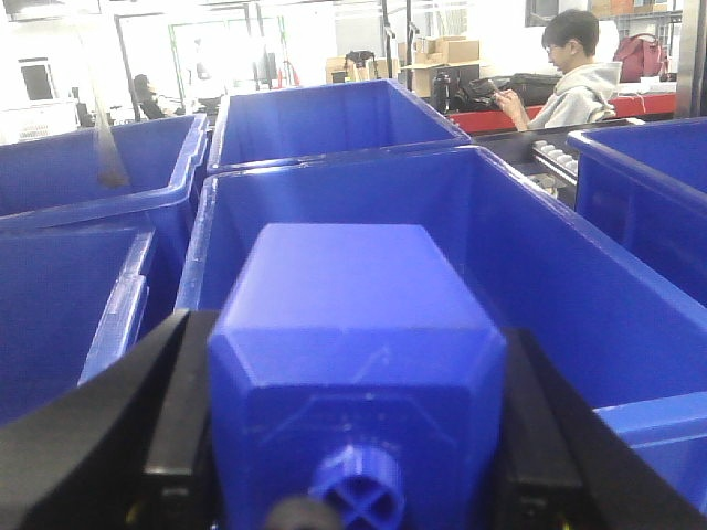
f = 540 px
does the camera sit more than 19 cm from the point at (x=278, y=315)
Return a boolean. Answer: False
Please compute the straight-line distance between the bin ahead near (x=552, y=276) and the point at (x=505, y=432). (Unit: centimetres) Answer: 46.9 cm
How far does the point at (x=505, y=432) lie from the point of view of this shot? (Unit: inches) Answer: 3.2 in
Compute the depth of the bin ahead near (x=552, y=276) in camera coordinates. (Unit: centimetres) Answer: 51.7 cm
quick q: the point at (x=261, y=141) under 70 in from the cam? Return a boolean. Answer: True
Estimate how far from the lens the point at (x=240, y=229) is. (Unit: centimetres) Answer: 67.8 cm
